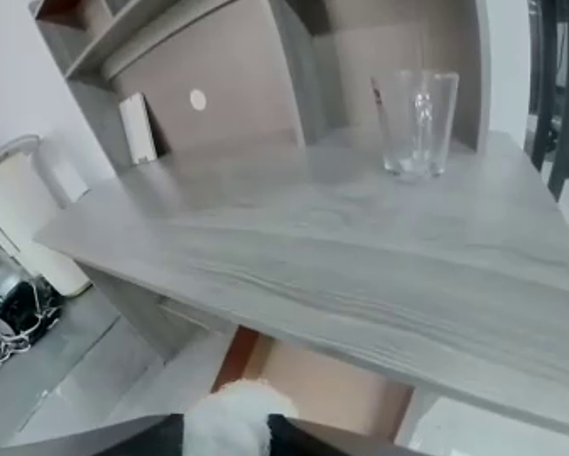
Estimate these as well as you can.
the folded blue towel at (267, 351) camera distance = Can't see any folded blue towel
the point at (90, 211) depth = 48.6cm
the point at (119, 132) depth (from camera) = 71.6cm
